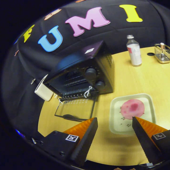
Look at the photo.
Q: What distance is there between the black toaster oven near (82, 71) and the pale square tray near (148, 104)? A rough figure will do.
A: around 258mm
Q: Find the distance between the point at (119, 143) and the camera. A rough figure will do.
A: around 159mm
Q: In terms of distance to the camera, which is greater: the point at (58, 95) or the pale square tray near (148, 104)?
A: the point at (58, 95)
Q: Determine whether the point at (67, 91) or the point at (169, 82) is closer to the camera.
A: the point at (169, 82)
